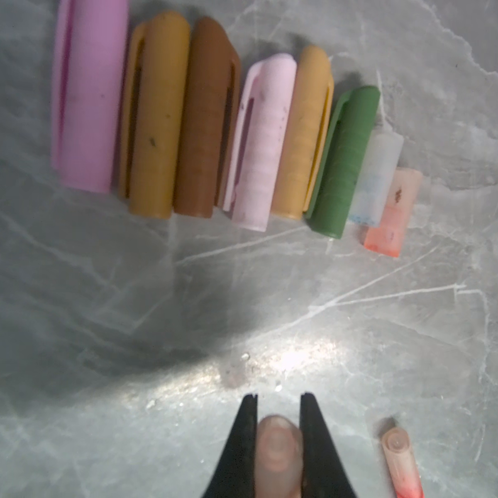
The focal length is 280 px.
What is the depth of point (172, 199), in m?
0.093
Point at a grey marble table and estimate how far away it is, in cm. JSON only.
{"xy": [29, 301], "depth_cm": 9.1}
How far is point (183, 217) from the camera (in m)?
0.103
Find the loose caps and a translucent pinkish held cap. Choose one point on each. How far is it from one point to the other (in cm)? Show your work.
Loose caps: at (157, 117), depth ≈ 8.5 cm
Translucent pinkish held cap: at (278, 449), depth ≈ 6.9 cm
Gap across the image ≈ 9.2 cm
Depth gap = 8.5 - 6.9 = 1.6 cm
Distance = sqrt(gap across the image^2 + depth gap^2) = sqrt(9.2^2 + 1.6^2) = 9.3 cm
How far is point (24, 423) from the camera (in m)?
0.096
